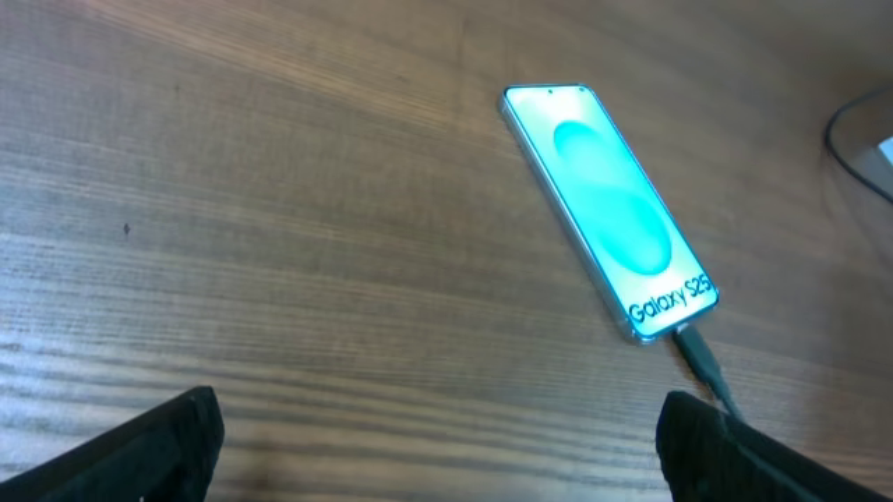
What's the approach distance from the fingertips to the phone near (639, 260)? I need it in cm. Number only. 13
Does the end effector have to travel left to line up with the phone? Yes or no? no
